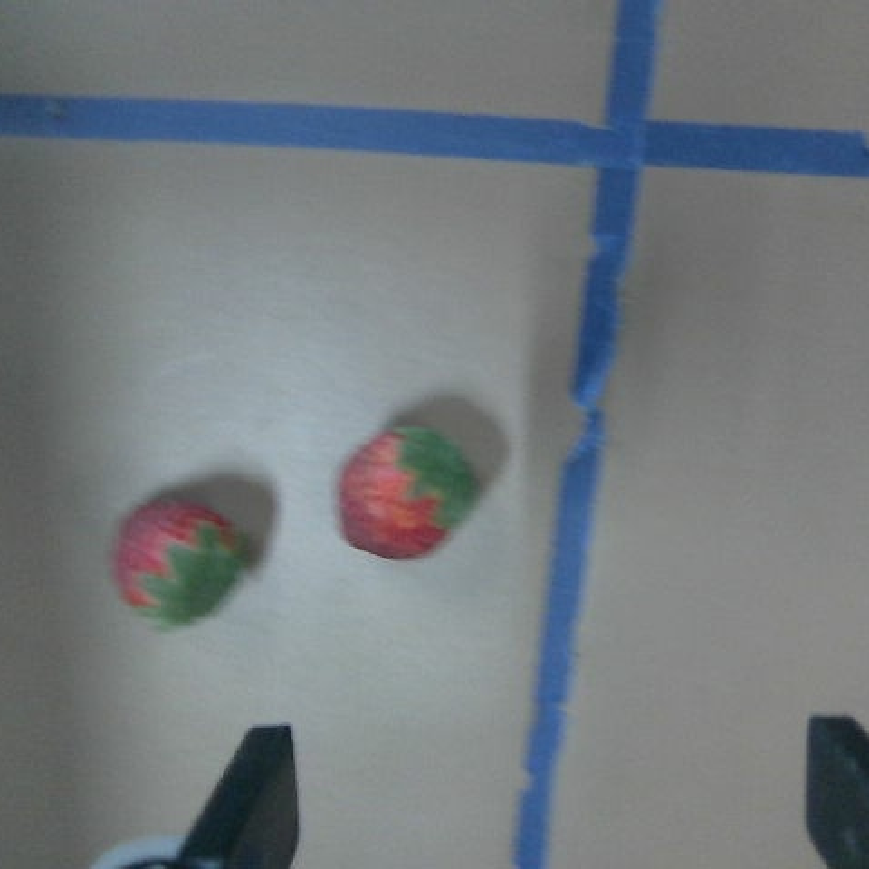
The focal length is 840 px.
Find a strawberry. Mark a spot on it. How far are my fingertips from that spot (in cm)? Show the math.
Where the fingertips would meet: pixel (546, 739), depth ≈ 16.0 cm
Strawberry: pixel (404, 484), depth ≈ 19.0 cm
Forward = object depth - fingertip depth = 19.0 - 16.0 = 3.0 cm
Right of the fingertips ≈ -3.0 cm
Down from the fingertips ≈ -4.7 cm
Distance = √(forward² + right² + down²) = √(3.0² + (-3.0)² + (-4.7)²) = 6.3 cm
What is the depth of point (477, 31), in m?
0.190
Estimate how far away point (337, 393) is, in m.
0.216
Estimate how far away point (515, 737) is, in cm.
23.5
